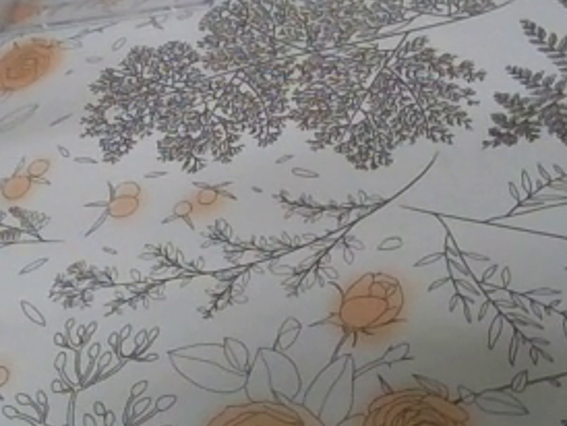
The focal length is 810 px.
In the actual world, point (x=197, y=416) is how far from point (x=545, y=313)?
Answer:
9.7 centimeters.
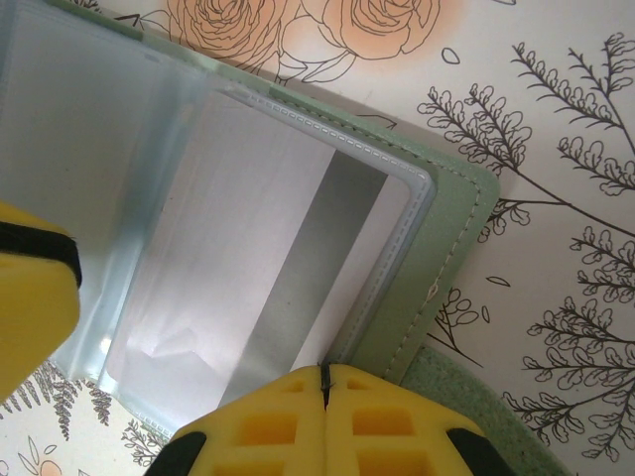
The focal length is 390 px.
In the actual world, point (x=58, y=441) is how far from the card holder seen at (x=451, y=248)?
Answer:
14.5 centimeters.
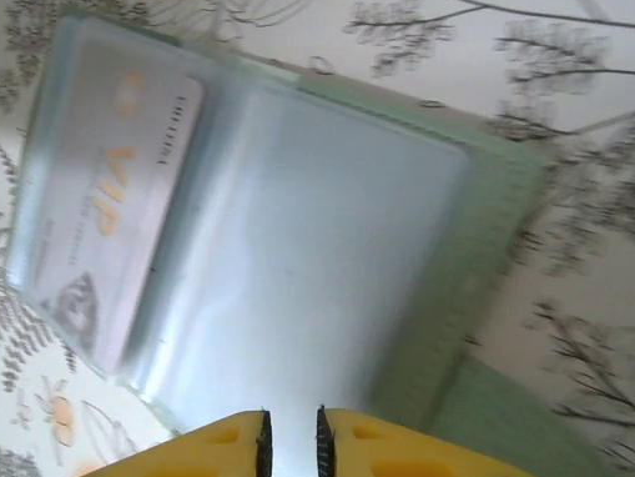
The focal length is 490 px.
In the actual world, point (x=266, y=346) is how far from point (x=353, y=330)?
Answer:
2.4 centimeters.
